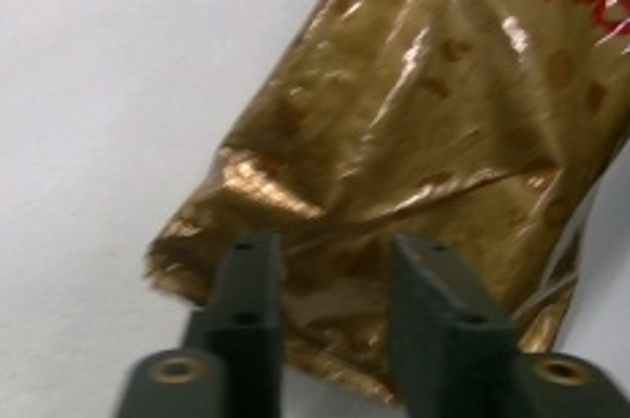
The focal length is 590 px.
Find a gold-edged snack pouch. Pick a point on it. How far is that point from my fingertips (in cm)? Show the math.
Where the fingertips would meet: at (348, 306), depth ≈ 11.2 cm
Gold-edged snack pouch: at (441, 115), depth ≈ 12.0 cm
Ahead = object depth - fingertip depth = 12.0 - 11.2 = 0.8 cm
Right of the fingertips ≈ 2.0 cm
Down from the fingertips ≈ -3.9 cm
Total distance = sqrt(ahead^2 + right^2 + down^2) = sqrt(0.8^2 + 2.0^2 + (-3.9)^2) = 4.5 cm
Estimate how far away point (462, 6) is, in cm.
11.7
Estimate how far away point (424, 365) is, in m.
0.088
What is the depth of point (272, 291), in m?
0.090
